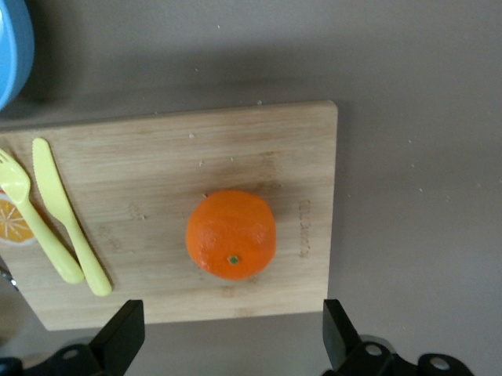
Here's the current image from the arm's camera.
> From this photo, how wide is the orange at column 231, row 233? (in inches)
About 3 inches.
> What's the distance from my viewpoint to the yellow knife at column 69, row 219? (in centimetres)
About 27 centimetres.
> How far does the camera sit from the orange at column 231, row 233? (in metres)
About 0.22 metres.
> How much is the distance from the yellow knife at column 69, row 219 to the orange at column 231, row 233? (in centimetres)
About 16 centimetres.
